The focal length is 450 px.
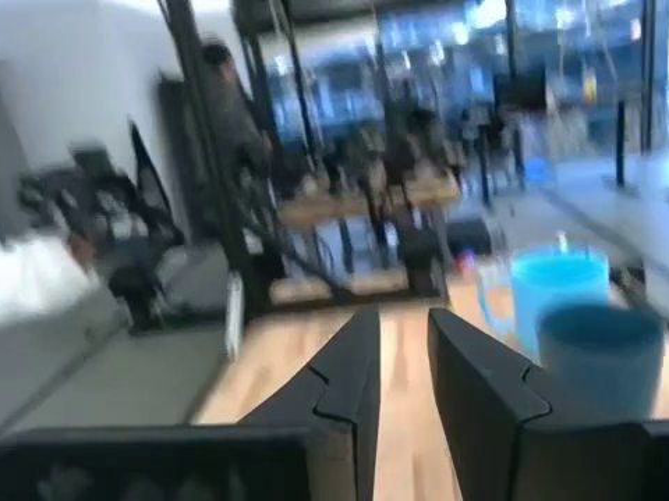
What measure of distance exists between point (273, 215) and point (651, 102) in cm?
433.5

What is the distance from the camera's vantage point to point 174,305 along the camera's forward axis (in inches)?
41.58

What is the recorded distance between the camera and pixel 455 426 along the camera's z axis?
0.086 m

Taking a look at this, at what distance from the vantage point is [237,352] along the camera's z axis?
863 mm

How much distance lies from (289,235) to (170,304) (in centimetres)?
108.1

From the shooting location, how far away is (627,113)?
4.352 meters

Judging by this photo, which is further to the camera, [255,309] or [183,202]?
[183,202]

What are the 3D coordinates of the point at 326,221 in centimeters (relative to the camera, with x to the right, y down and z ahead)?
(-2.8, -12.4, 198.8)

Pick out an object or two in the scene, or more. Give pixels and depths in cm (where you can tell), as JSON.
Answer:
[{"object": "mug", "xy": [556, 291]}, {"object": "navy cup", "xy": [601, 354], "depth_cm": 25.5}]

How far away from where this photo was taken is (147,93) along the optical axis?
4.247 metres

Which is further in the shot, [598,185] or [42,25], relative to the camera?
[598,185]

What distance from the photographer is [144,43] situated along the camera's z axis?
428.4 centimetres

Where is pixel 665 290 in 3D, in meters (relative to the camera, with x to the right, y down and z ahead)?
(1.894, 0.228, 2.428)

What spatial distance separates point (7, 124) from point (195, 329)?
13.705ft

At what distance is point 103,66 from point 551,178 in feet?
14.186

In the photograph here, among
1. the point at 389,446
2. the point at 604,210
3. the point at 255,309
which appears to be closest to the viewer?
the point at 389,446

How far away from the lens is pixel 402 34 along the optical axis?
441.8 centimetres

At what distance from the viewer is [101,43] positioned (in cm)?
389.2
